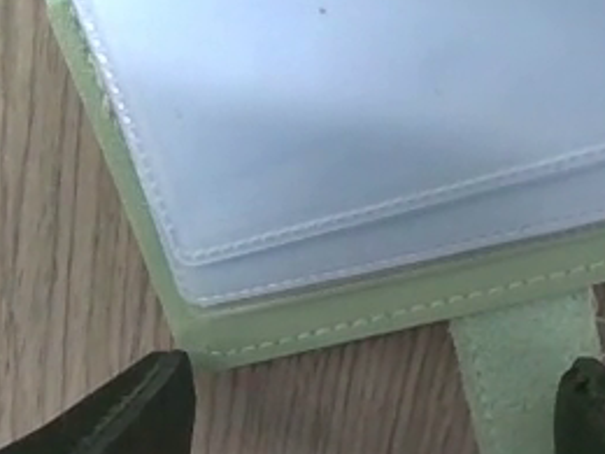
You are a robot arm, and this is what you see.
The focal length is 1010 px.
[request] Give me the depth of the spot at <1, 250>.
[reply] Roughly 6 in
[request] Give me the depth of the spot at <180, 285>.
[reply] Roughly 6 in
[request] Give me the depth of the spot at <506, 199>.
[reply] Roughly 5 in
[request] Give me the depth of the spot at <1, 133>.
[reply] Roughly 6 in
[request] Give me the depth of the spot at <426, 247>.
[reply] Roughly 6 in
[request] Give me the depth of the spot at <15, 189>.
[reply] Roughly 6 in
